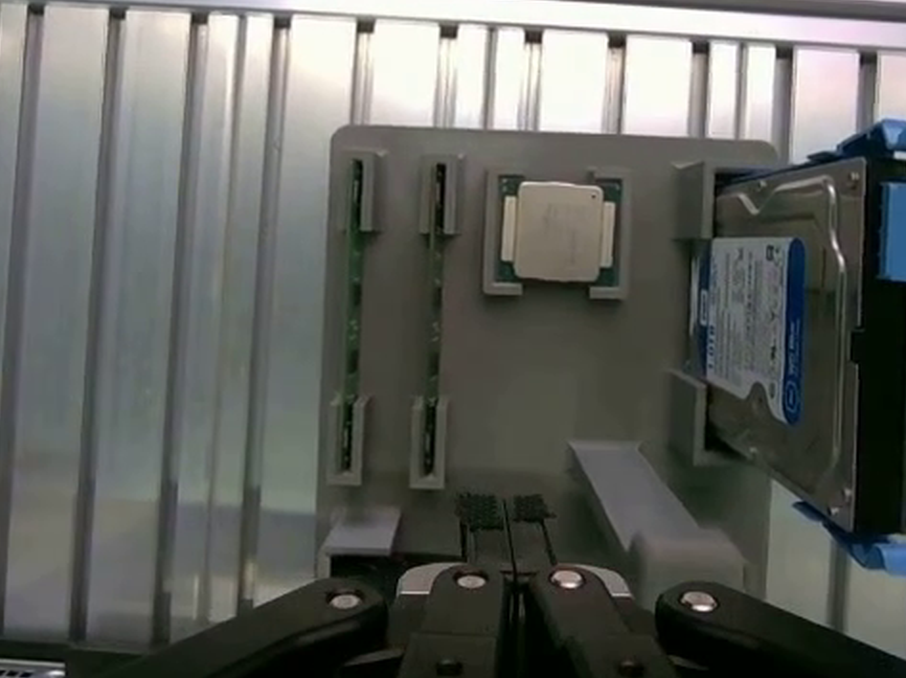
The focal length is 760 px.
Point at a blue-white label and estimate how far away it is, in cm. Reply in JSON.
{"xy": [746, 278], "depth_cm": 27.6}
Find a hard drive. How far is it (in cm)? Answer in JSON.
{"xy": [815, 307], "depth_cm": 22.2}
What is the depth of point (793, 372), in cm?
23.4
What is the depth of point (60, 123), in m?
0.36
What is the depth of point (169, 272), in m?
0.36
